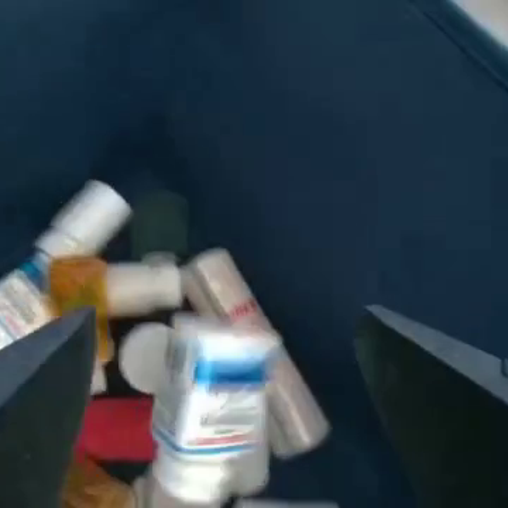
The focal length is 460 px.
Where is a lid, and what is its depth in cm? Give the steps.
Pixel: (95, 212)
Opposite edges: (72, 237), (116, 193)
Apparent size = sqrt((116 - 72)**2 + (237 - 193)**2) = 62 px
Real size ~ 5.0 cm
Distance from the camera = focal length * real size / apparent size = 460 * 5.0 / 62 = 37.1 cm
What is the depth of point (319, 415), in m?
0.355
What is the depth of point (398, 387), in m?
0.090
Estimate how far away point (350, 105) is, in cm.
25.4
